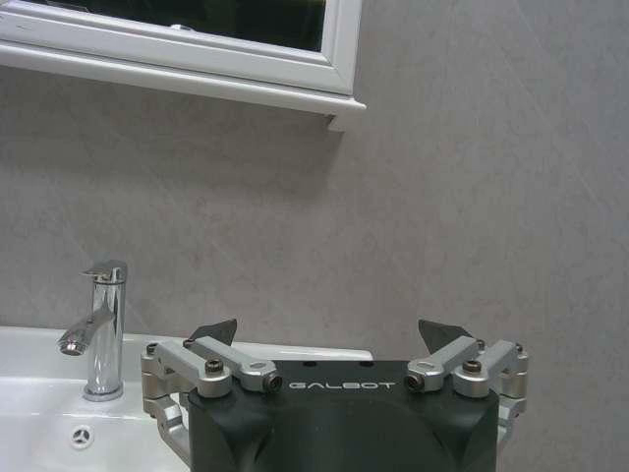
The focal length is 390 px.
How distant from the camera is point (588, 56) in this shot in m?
0.694

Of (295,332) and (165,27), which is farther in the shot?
(295,332)

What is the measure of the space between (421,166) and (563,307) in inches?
15.09

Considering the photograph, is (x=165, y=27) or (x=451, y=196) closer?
(x=165, y=27)

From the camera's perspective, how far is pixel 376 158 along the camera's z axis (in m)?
0.650

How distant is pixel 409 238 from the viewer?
2.181ft

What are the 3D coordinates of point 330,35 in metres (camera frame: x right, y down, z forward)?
(0.029, -0.276, 0.518)

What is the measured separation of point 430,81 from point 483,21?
145mm

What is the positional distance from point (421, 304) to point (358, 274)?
0.127m

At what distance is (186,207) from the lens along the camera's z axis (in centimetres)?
61.3

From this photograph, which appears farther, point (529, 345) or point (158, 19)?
point (529, 345)

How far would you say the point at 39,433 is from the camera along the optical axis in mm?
481

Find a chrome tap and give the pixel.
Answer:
[98, 334]

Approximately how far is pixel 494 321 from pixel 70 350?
2.173 feet

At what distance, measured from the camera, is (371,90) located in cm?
64.2

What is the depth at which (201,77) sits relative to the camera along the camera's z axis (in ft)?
1.632

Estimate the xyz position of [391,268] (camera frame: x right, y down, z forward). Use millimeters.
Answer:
(142, 51, 663)

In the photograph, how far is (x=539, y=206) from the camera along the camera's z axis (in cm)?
69.5
